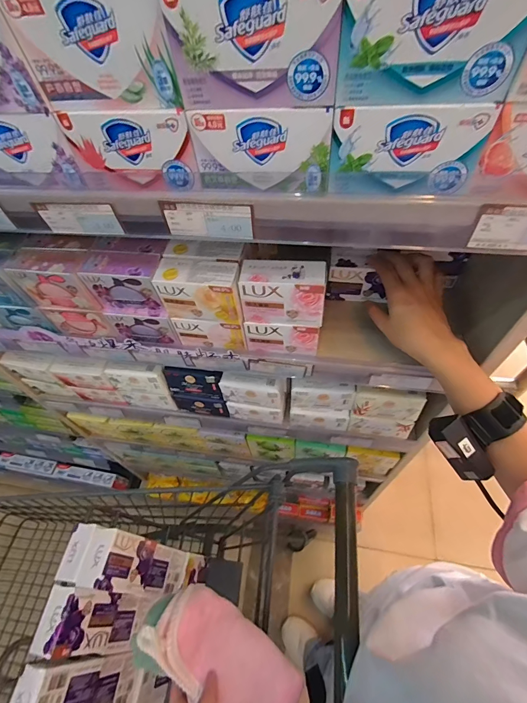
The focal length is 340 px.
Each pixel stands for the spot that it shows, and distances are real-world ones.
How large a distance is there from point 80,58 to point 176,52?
0.212ft

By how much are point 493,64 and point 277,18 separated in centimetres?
12.0

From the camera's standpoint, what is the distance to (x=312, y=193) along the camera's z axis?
26.0cm

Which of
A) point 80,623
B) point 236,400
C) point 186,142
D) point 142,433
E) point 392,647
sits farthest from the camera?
point 142,433

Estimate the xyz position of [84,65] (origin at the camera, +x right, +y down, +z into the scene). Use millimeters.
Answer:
(-113, -181, 216)

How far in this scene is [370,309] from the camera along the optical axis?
0.43m

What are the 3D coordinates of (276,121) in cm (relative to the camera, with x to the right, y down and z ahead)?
(0.8, -15.1, 22.5)

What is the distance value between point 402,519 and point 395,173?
4.694 ft

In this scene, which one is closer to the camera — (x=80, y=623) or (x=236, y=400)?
(x=80, y=623)

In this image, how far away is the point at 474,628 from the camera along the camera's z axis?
22.8cm

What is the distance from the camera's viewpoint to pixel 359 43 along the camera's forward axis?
0.19m

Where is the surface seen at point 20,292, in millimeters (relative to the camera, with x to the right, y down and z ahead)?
(-302, -74, 426)

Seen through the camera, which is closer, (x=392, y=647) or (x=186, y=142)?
(x=186, y=142)

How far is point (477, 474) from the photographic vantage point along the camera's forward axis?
0.35 meters

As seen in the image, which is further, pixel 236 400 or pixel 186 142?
pixel 236 400

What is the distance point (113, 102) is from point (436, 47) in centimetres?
20.1

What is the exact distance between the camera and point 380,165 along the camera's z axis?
238 millimetres

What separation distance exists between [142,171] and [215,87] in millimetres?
88

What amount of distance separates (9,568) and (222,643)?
783 millimetres

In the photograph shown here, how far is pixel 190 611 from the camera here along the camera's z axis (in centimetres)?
37.4

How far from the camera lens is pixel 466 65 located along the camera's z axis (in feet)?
0.62

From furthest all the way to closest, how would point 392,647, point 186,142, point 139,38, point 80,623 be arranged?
point 80,623 > point 392,647 > point 186,142 > point 139,38

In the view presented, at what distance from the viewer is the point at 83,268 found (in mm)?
386
